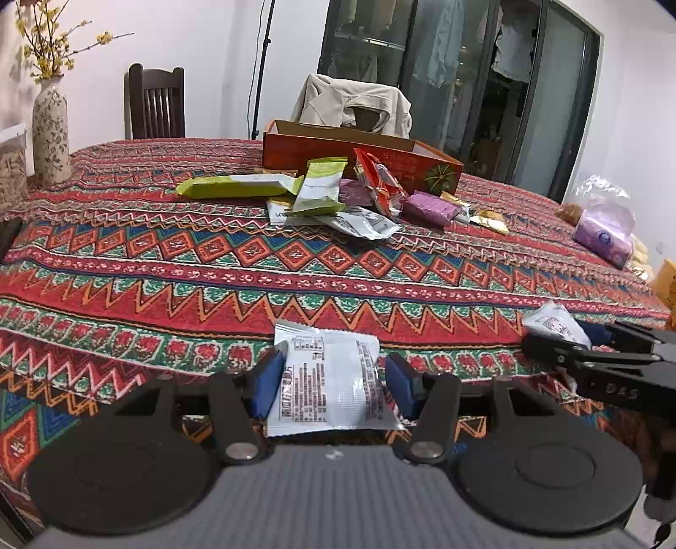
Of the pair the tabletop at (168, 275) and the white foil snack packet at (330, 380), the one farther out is the tabletop.
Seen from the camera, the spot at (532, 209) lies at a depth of 63.3 cm.
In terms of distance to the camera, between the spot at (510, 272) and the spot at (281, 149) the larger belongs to the spot at (281, 149).
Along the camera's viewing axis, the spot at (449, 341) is 20.6 cm out.
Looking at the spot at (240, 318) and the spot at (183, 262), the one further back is the spot at (183, 262).
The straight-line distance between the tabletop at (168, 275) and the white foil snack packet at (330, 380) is 15.7 cm.
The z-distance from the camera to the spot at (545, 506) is 3.5 cm.
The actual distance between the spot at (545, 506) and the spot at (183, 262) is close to 26.2 cm.
